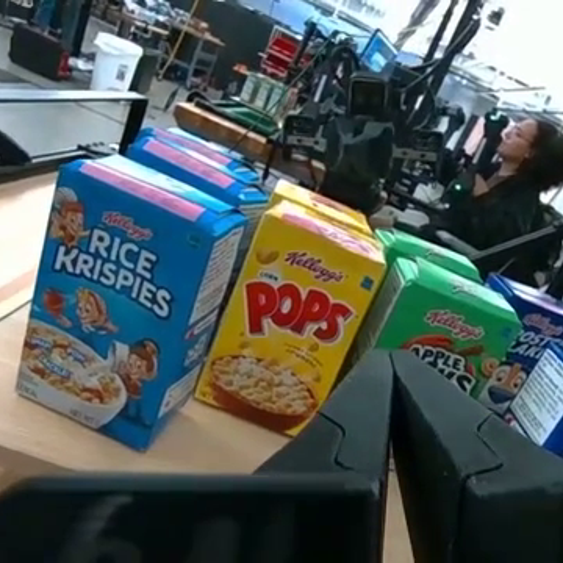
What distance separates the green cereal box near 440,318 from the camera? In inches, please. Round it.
11 inches.
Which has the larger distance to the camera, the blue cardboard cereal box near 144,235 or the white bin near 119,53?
The white bin sits farther back.
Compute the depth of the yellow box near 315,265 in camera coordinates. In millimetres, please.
Roughly 276 millimetres from the viewpoint.
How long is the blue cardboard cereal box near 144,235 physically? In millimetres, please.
It measures roughly 128 millimetres.
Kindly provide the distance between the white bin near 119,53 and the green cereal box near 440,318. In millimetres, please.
I get 5604 millimetres.
